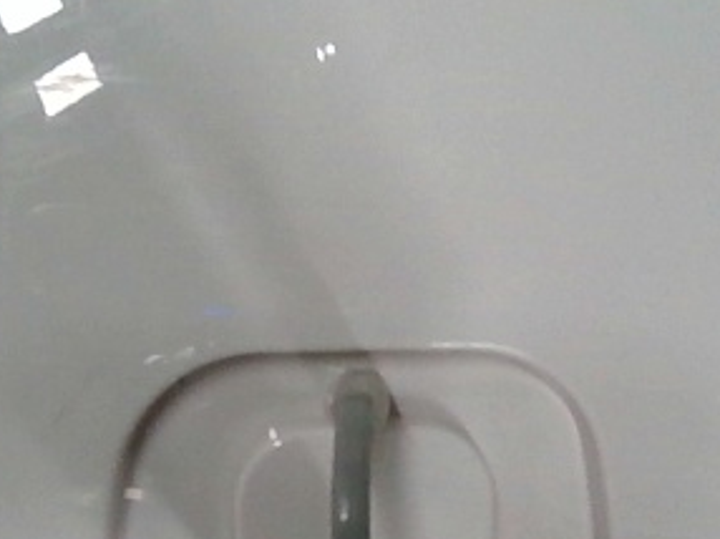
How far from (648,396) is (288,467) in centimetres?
6.7

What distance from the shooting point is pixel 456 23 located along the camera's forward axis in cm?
17.3

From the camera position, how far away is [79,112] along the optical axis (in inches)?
6.78

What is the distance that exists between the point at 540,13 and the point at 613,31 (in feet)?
0.044

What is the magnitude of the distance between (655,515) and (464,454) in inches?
1.47

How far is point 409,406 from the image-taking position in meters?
0.176

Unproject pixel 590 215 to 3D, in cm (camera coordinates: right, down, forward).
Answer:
(4.1, -0.9, 17.4)

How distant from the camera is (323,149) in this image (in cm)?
17.3

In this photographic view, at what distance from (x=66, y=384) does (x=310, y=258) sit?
48 millimetres

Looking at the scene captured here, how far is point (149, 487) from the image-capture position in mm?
174

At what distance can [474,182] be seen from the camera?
173mm

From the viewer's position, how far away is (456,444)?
17.6 centimetres

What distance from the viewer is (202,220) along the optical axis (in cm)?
17.3

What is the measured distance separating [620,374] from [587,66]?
55 millimetres

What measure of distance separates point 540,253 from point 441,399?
1.24 inches

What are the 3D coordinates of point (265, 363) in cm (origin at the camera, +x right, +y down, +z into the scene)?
(-1.7, 1.7, 17.4)

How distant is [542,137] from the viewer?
0.174 m

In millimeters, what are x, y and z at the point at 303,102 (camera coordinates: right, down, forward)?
(-9, -28, 172)
